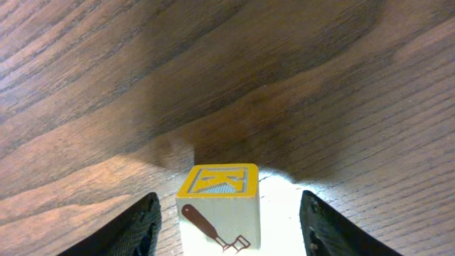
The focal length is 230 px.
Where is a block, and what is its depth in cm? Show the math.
Position in the image: (218, 192)
Opposite edges: (179, 211), (259, 209)
Size in pixels = sqrt((259 - 179)^2 + (211 - 209)^2) = 80 px
Physical size: about 2.9 cm
Depth = focal length * physical size / size in pixels = 230 * 2.9 / 80 = 8.3 cm
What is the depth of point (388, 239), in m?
0.109
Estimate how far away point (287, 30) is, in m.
0.093
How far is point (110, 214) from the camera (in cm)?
12.6
